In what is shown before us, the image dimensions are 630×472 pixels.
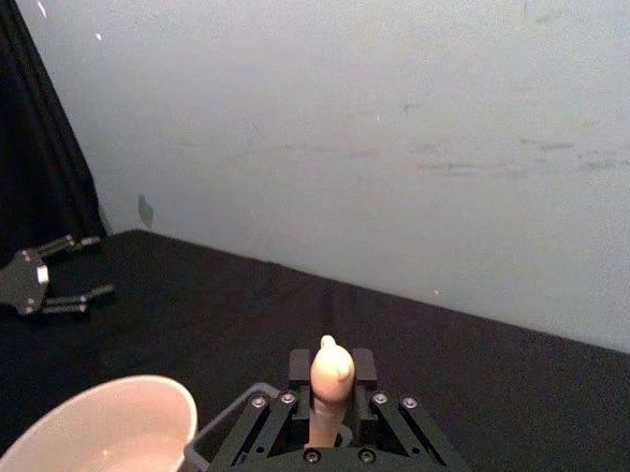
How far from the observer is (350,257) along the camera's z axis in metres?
0.539

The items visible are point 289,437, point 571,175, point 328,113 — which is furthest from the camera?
point 328,113

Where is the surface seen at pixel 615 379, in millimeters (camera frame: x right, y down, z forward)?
(239, 114, 337)

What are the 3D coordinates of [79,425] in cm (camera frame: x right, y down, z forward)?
(-17.6, 14.2, 31.4)

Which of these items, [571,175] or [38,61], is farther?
[38,61]

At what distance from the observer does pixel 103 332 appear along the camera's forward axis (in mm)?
536

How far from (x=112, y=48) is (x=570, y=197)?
0.703m

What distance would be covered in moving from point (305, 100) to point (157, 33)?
0.282 m

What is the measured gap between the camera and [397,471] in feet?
0.313

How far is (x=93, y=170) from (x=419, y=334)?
0.820 metres

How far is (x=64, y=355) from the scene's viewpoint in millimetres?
499

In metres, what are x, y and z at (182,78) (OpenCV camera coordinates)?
(-0.191, -0.228, 0.604)

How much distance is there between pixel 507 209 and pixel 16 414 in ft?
1.675

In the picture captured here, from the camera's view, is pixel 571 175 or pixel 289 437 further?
pixel 571 175

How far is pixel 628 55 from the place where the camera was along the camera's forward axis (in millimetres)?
288

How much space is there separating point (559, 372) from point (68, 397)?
1.520 ft

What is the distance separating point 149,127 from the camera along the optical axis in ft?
2.335

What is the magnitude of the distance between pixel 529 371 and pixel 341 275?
258 mm

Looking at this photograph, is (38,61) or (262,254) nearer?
(262,254)

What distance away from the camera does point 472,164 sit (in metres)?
0.389

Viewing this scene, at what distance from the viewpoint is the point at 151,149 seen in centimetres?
74.1

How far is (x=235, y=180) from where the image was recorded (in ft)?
2.049

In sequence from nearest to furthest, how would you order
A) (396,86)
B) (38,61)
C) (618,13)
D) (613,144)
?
(618,13) < (613,144) < (396,86) < (38,61)
